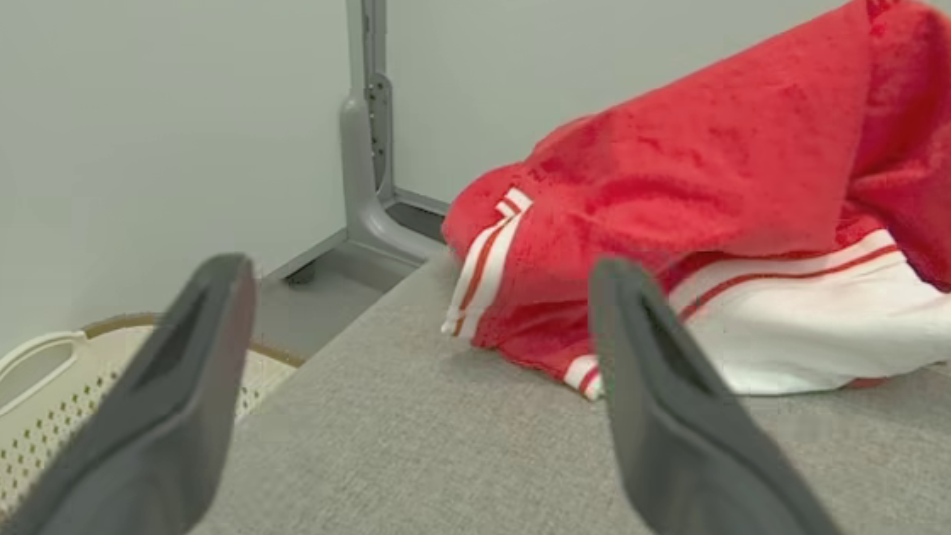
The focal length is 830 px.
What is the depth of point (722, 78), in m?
0.35
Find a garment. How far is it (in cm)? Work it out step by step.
Position in the image: (824, 185)
Endpoints: (720, 62), (857, 380)
Size in the image = sqrt((857 - 720)**2 + (380 - 62)**2) = 346 px
Real size ~ 13.8 cm
Distance = focal length * real size / size in the image = 830 * 13.8 / 346 = 33.1 cm
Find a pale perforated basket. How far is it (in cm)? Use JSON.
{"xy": [0, 445], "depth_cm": 67.2}
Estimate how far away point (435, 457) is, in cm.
31.3
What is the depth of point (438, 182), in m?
1.10
